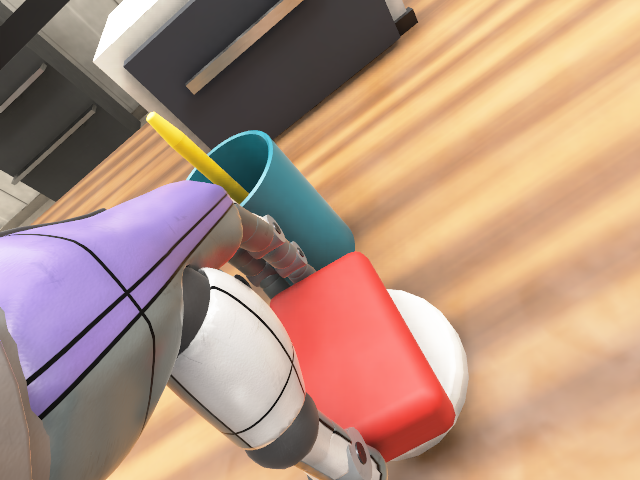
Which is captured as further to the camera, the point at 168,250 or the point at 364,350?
the point at 364,350

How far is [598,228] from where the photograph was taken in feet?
0.654

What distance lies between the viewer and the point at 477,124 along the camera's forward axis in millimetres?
280

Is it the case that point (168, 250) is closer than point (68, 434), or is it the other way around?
point (68, 434)

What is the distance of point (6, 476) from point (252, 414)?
55 mm

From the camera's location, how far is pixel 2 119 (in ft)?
9.785

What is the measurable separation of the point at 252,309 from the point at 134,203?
41 mm

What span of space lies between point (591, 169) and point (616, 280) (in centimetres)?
6.9

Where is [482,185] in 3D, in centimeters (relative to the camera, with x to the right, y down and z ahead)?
(10.5, -3.5, 25.0)

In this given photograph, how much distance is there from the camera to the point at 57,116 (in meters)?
3.086

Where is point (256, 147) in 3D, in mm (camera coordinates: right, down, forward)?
(-41, -60, 251)

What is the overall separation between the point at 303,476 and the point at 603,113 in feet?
0.900

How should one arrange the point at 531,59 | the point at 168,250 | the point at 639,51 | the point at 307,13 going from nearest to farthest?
the point at 168,250
the point at 639,51
the point at 531,59
the point at 307,13

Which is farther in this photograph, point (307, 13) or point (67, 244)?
point (307, 13)

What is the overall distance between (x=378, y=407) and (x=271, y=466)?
5.6cm

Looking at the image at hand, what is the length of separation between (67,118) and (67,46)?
61.9 cm

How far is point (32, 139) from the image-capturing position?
10.292 ft

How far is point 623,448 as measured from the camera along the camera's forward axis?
152 millimetres

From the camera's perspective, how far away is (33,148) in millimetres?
3182

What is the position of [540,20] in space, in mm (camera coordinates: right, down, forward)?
(172, -171, 301)

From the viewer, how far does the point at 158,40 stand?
0.324 metres

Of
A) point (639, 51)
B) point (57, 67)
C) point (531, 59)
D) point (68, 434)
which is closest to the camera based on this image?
point (68, 434)

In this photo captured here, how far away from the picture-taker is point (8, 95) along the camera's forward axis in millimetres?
2895
